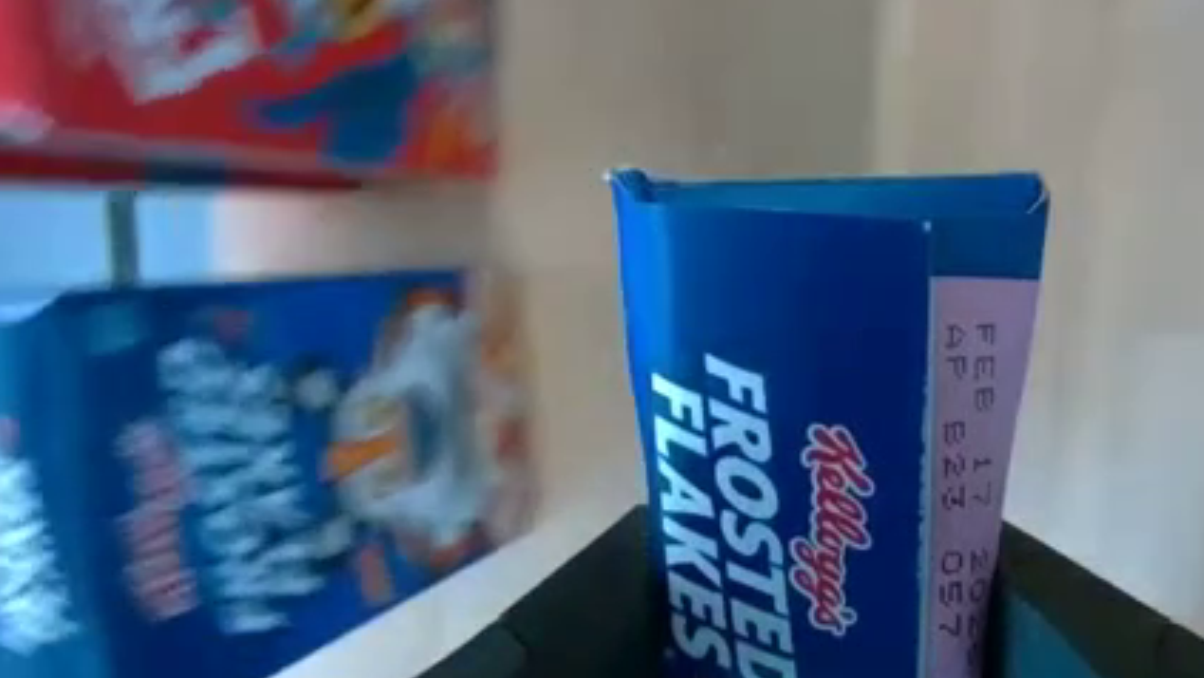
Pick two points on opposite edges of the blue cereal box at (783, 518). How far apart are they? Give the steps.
Actual size ≈ 3.1 cm
Edge pixels: (653, 517), (1000, 520)
Size in pixels = √((1000 - 653)² + (520 - 517)²) = 347 px
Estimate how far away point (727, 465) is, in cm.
7.9
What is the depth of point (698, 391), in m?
0.077
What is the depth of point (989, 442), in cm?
7.9
